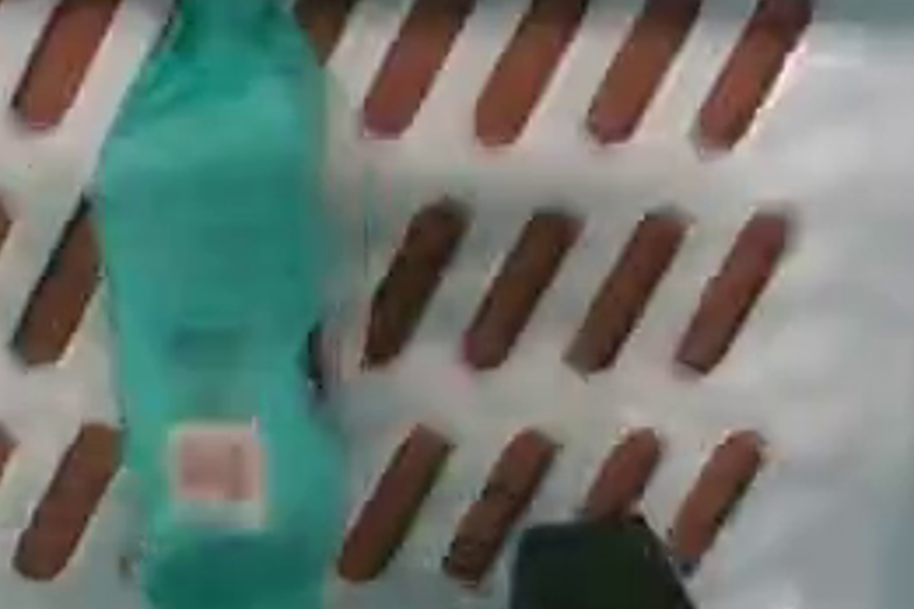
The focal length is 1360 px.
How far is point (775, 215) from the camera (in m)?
0.271
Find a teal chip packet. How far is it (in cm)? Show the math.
Location: (211, 162)
Endpoints: (115, 343), (317, 329)
Apparent size = sqrt((317 - 115)^2 + (343 - 329)^2) = 202 px
Physical size: about 3.3 cm
Depth = focal length * physical size / apparent size = 1360 * 3.3 / 202 = 22.2 cm
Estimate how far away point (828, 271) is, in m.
0.274
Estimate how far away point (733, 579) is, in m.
0.285
